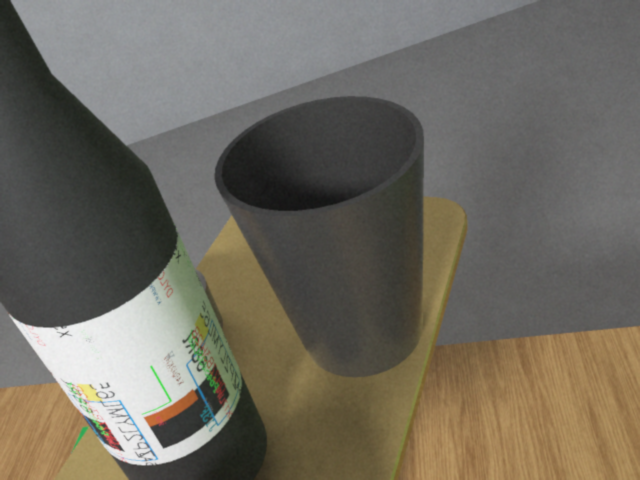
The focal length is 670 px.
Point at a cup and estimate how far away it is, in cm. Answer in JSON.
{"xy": [343, 247], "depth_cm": 24.7}
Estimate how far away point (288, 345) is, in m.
0.334
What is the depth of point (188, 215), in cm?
225.0
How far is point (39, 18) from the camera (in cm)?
238.4
